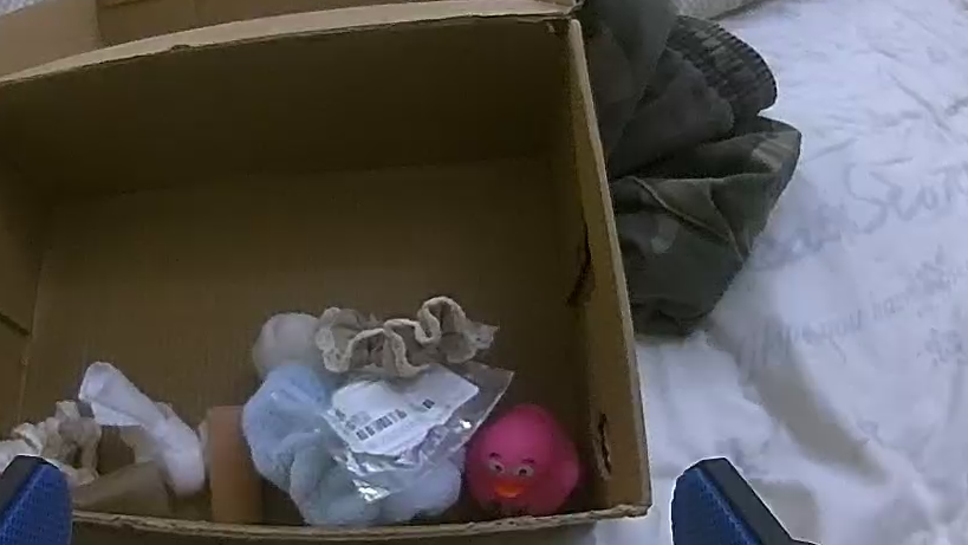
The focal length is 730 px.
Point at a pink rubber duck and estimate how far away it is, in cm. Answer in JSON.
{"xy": [520, 458], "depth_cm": 24.6}
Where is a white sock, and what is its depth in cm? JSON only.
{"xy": [154, 428], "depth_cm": 28.7}
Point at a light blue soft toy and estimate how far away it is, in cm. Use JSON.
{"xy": [319, 446], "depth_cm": 25.5}
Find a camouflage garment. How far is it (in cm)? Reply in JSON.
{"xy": [692, 138], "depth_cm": 32.8}
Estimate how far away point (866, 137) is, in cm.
39.8
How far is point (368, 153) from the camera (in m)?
0.345
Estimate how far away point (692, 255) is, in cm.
31.2
